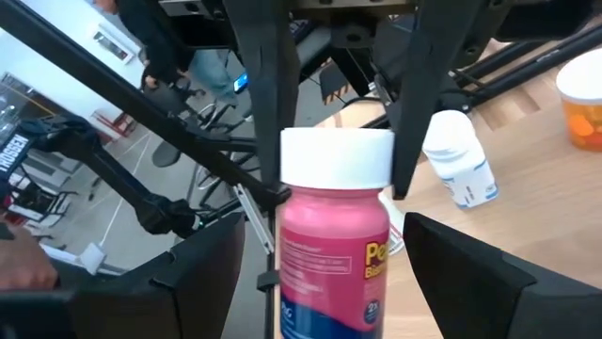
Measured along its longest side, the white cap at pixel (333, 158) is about 4 centimetres.
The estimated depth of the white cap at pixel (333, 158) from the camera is 9 centimetres.
